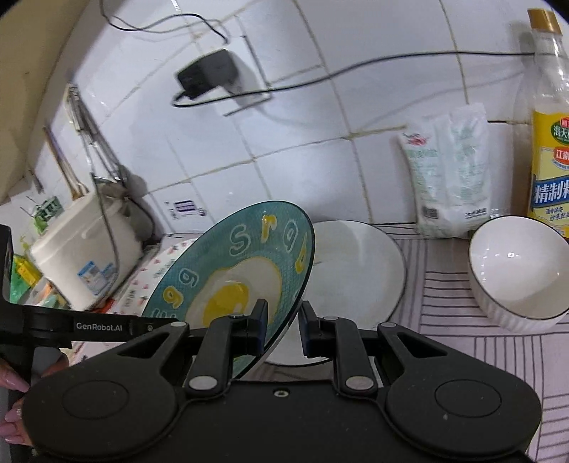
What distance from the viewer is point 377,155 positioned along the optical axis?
11.63 inches

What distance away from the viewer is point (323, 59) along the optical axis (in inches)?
9.41

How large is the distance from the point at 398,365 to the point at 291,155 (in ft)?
1.059

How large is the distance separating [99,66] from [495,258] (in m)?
0.679

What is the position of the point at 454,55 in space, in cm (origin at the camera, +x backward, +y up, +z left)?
(-17.3, 19.2, -17.8)

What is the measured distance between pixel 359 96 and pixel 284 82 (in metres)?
0.092

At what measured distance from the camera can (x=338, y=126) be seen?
0.292m

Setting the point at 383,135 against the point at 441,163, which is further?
the point at 383,135

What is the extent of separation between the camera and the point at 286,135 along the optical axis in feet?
1.076

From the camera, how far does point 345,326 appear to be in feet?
0.296

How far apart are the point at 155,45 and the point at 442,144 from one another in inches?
16.18

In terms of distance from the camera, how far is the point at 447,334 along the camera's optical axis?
7.57 inches

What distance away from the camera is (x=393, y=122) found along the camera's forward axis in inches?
10.19

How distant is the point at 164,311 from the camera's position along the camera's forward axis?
22.5 centimetres

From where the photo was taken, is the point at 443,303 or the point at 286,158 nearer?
the point at 443,303

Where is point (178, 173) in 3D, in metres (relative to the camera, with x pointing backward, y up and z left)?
(-0.458, 0.133, 0.190)

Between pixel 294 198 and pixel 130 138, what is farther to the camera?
pixel 130 138
